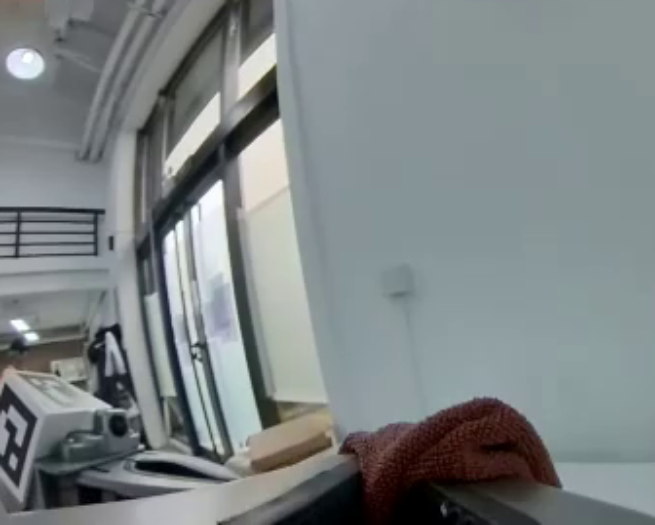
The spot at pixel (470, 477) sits 7 centimetres from the camera.
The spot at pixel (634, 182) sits 43 centimetres from the camera.
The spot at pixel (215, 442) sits 242 centimetres from the camera.
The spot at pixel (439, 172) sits 77 centimetres from the camera.
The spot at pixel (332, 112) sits 107 centimetres from the camera.
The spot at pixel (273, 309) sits 179 centimetres from the camera.
